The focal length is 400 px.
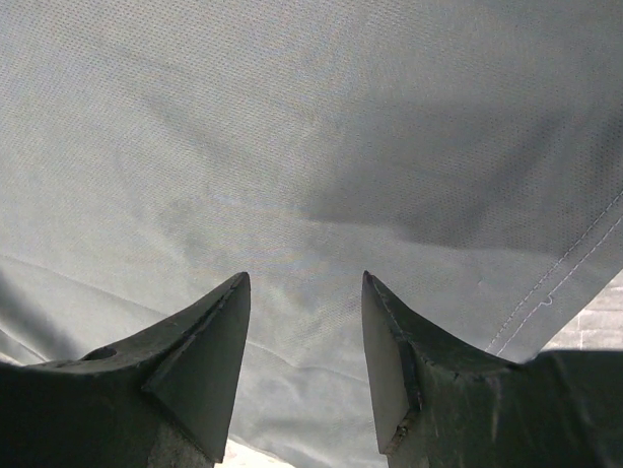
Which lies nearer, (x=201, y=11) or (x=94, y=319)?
(x=201, y=11)

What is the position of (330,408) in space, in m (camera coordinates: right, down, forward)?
(0.012, 0.109, 0.249)

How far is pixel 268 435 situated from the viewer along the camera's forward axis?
0.936 feet

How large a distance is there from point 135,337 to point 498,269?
0.459ft

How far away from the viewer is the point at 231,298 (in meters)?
0.120

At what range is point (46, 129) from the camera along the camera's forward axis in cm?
18.0

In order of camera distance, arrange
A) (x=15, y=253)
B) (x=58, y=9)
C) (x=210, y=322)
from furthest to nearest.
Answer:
1. (x=15, y=253)
2. (x=58, y=9)
3. (x=210, y=322)

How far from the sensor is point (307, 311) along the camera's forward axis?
0.674ft

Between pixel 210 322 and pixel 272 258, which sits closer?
pixel 210 322

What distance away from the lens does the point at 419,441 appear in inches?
2.46

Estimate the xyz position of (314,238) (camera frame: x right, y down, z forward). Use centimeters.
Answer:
(0.1, 0.2, 17.9)

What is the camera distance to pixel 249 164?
0.544ft

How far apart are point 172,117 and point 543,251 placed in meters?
0.157

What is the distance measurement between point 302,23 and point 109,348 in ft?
0.368

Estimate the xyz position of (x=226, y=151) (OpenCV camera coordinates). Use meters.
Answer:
(-0.035, -0.034, 0.165)

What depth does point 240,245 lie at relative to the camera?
191mm

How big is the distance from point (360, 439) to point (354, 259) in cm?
14.8

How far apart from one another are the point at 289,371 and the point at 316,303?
61 mm

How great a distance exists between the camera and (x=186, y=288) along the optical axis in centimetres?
21.7

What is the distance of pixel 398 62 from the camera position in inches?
5.14

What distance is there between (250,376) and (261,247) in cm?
10.3

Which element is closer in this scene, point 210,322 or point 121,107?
point 210,322

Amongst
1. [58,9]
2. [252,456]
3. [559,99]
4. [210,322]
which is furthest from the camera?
[252,456]
